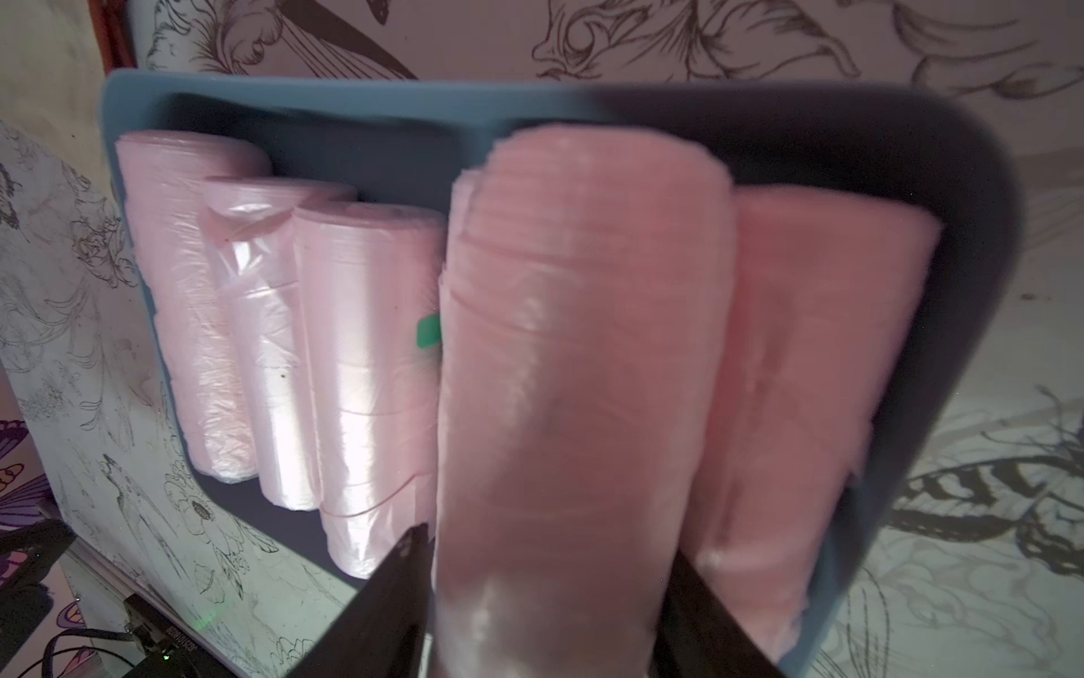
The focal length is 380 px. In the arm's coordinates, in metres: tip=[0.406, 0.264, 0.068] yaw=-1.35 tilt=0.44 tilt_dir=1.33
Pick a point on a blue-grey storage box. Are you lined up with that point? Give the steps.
Blue-grey storage box: pixel (389, 137)
Going straight down, the gripper lands at: (535, 549)
Gap right in the image ≈ -0.082 m
Gap up in the image ≈ 0.101 m
Image right, in the arm's axes = (cos(yaw), sin(yaw)) = (cos(-1.35), sin(-1.35)) = (0.219, -0.976)
Image up, in the arm's axes = (-sin(yaw), cos(yaw)) = (0.976, 0.219)
Move = gap right × image right + gap up × image up = -0.082 × (0.219, -0.976) + 0.101 × (0.976, 0.219) = (0.081, 0.102) m
Target = tip + move = (0.406, 0.264) + (0.081, 0.102) = (0.487, 0.366) m
Distance to move = √(0.081² + 0.102²) = 0.130 m
Lined up (within 0.02 m)? 0.130 ≥ 0.02, so no
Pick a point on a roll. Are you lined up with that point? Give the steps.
Roll: pixel (167, 161)
Going straight down, the gripper lands at: (535, 549)
Gap right in the image ≈ -0.144 m
Gap up in the image ≈ 0.092 m
Image right, in the arm's axes = (cos(yaw), sin(yaw)) = (cos(-1.35), sin(-1.35)) = (0.219, -0.976)
Image up, in the arm's axes = (-sin(yaw), cos(yaw)) = (0.976, 0.219)
Move = gap right × image right + gap up × image up = -0.144 × (0.219, -0.976) + 0.092 × (0.976, 0.219) = (0.058, 0.161) m
Target = tip + move = (0.406, 0.264) + (0.058, 0.161) = (0.464, 0.425) m
Distance to move = √(0.058² + 0.161²) = 0.171 m
Lined up (within 0.02 m)? 0.171 ≥ 0.02, so no
